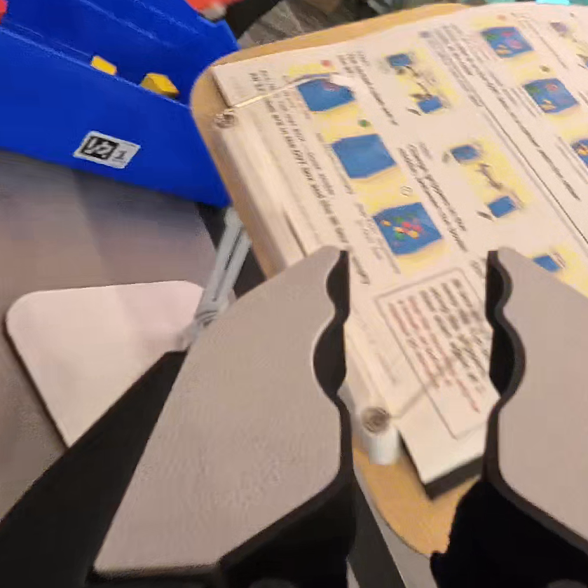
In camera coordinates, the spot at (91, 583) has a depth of 0.067 m.
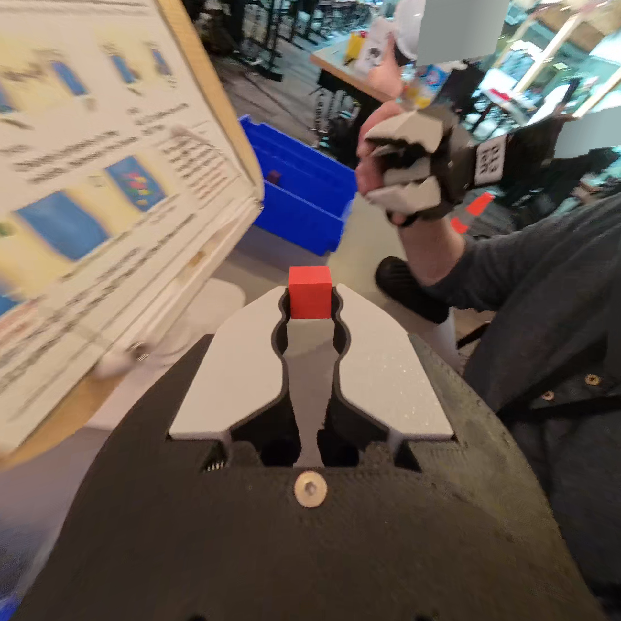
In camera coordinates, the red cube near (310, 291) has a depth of 0.122 m.
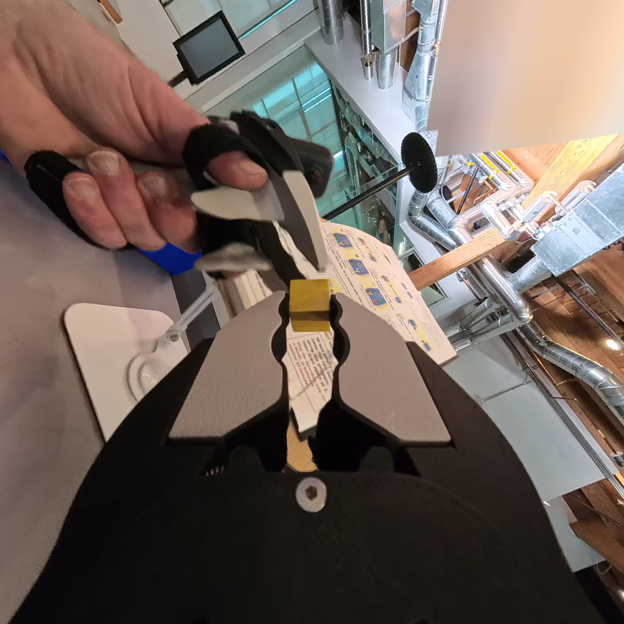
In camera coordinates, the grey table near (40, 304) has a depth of 0.262 m.
